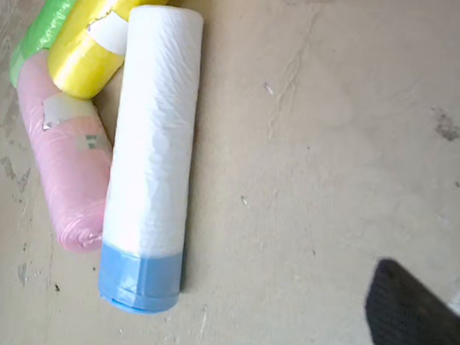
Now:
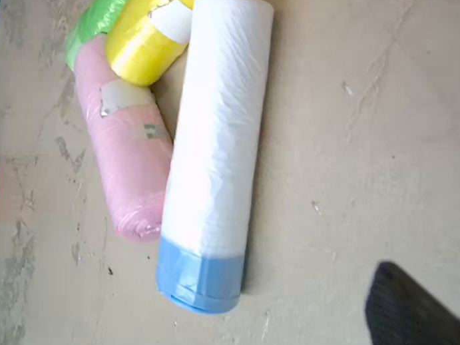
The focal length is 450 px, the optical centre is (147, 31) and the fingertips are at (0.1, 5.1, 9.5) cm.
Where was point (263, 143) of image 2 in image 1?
[197, 145]
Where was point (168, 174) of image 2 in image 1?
[108, 181]
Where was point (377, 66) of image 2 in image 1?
[292, 66]
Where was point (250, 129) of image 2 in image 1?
[184, 132]
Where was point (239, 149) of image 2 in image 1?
[173, 151]
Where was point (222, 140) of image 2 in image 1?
[157, 143]
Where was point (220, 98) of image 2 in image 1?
[155, 104]
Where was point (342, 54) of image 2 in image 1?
[263, 57]
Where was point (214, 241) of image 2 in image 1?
[151, 241]
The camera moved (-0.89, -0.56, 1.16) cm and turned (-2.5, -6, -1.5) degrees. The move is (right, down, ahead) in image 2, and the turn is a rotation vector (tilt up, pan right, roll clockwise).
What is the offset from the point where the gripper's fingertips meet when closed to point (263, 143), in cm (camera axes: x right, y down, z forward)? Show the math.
In image 1: (197, 145)
Lens distortion: small
Without the rotation = (197, 145) rotated by (2.5, 6, 1.5) degrees = (242, 128)
Disparity in x = 242 - 263 = -21 px
Pixels from centre = 242 - 147 = 95 px
Depth = (focal length * move right - pixels from centre * move ahead) / disparity = (450 * (-0.89) - 95 * 1.16) / (-21) = (-400.5 - 110.2) / (-21) = -510.7 / (-21) = 24.3 cm
Right of the camera ≈ 6.3 cm
Down from the camera ≈ 5.7 cm
Offset = (right, down, depth) - fingertips = (6.3, 5.7, 24.3) - (0.1, 5.1, 9.5) = (6.2, 0.6, 14.8) cm
Between the fingers? no
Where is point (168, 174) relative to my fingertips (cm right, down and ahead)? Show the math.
In image 1: (108, 181)
Lens distortion: small
Without the rotation = (108, 181) rotated by (2.5, 6, 1.5) degrees = (152, 158)
Disparity in x = 152 - 168 = -16 px
Pixels from centre = 152 - 147 = 5 px
Depth = (focal length * move right - pixels from centre * move ahead) / disparity = (450 * (-0.89) - 5 * 1.16) / (-16) = (-400.5 - 5.8) / (-16) = -406.3 / (-16) = 25.4 cm
Right of the camera ≈ 1.2 cm
Down from the camera ≈ 7.6 cm
Offset = (right, down, depth) - fingertips = (1.2, 7.6, 25.4) - (0.1, 5.1, 9.5) = (1.1, 2.5, 15.9) cm
Between the fingers? no
